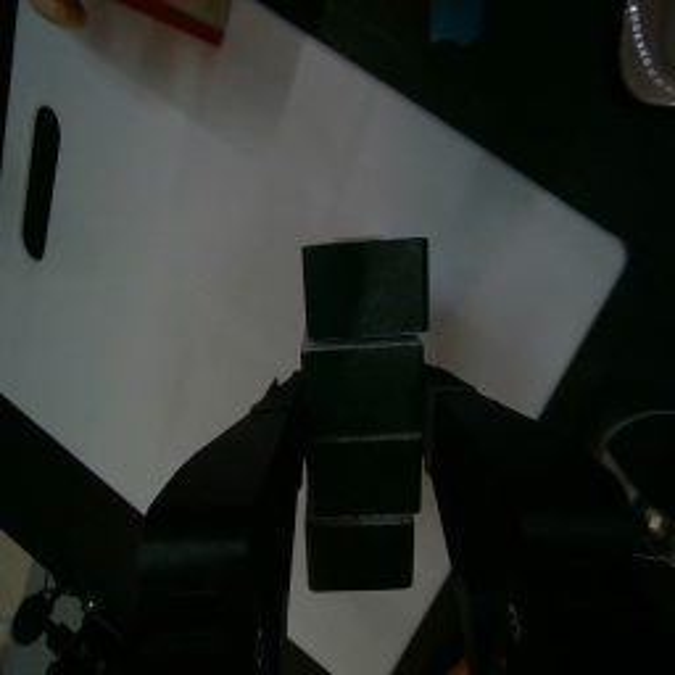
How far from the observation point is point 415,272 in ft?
0.393

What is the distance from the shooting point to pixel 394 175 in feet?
0.729

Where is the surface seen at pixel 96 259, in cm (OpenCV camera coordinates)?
(-17.2, -4.1, 28.8)

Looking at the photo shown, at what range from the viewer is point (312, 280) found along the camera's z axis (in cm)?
12.0

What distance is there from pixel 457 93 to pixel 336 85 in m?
0.064

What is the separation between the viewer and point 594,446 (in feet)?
0.705

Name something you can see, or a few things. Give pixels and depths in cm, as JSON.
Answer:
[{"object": "sushi roll", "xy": [367, 288], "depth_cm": 12.0}, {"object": "white board", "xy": [188, 267], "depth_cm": 26.9}]

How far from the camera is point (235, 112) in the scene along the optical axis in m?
0.240

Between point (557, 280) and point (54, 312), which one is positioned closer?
point (557, 280)

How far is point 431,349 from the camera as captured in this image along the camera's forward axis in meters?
0.234

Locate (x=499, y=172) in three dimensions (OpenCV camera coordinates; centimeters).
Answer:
(8.1, -6.3, 20.7)

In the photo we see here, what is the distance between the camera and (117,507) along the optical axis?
329 millimetres

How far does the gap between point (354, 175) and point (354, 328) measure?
12.5 cm

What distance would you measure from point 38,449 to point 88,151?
0.648 feet

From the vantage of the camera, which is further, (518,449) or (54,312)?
(54,312)

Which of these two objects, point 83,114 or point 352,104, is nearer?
point 352,104

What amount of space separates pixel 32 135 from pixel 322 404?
28.9 centimetres

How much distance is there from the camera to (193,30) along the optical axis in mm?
233
